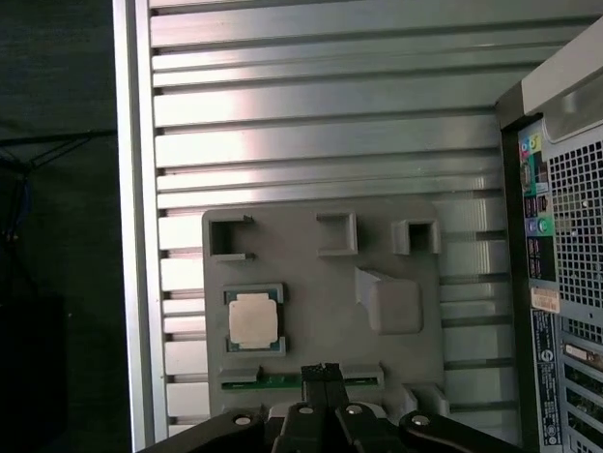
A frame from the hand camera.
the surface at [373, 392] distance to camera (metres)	0.350
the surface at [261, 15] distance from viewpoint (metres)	0.376
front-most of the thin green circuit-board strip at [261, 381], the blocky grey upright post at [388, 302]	blocky grey upright post
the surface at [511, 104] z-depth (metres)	0.326
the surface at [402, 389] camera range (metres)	0.348
